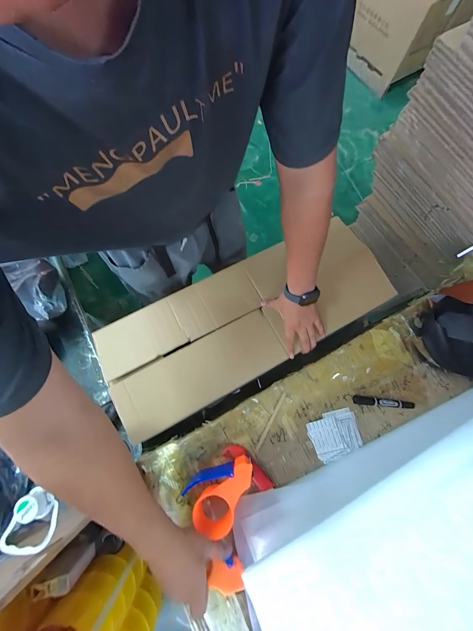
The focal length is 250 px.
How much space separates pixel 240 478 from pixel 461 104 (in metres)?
0.957

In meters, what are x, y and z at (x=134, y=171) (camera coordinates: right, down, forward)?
(-0.116, -0.165, 0.286)

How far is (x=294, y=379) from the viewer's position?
626mm

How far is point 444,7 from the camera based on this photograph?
1.537 m

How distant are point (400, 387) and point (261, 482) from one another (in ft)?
1.339

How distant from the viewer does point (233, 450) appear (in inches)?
22.37

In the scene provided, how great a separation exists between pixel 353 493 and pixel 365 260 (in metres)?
0.585

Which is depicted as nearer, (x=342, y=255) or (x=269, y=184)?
(x=342, y=255)

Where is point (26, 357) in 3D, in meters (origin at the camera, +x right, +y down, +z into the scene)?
(-0.201, 0.040, 0.239)

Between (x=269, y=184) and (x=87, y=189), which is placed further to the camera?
(x=269, y=184)

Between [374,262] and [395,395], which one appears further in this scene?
[374,262]

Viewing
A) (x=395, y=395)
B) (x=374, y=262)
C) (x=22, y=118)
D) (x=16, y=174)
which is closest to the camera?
(x=22, y=118)

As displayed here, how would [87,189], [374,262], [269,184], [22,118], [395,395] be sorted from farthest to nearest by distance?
[269,184] > [374,262] > [395,395] > [87,189] > [22,118]

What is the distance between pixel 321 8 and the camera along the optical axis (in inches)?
7.99

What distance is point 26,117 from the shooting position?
16.0 cm

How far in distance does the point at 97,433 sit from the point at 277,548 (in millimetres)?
410

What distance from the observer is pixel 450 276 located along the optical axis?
731mm

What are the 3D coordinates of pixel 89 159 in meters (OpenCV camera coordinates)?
(-0.133, -0.141, 0.224)

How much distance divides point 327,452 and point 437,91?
88.9 cm

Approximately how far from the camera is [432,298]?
662 millimetres

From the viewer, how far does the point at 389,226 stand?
953 millimetres

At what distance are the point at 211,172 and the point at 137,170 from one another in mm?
97

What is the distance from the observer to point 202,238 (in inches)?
25.16
